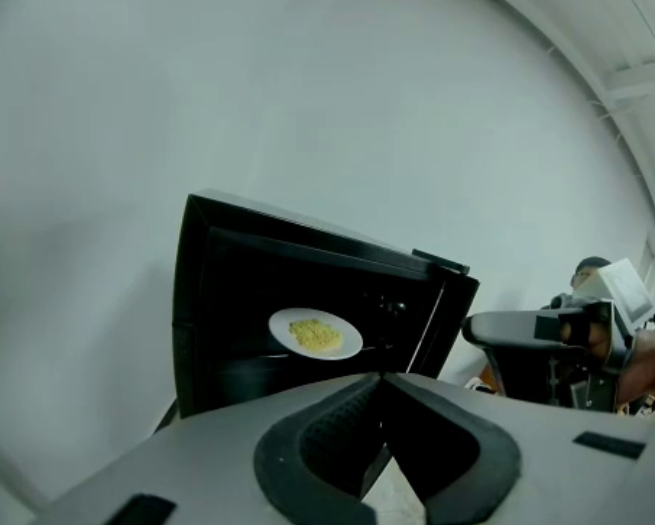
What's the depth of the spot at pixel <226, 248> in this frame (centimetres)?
18.9 centimetres
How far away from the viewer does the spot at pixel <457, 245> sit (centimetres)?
95.6 centimetres
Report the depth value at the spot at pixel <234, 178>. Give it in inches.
34.4 inches
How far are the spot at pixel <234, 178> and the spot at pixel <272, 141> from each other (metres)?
0.216 metres
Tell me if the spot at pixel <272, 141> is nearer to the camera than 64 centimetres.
Nope
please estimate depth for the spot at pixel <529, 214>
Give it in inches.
36.3 inches
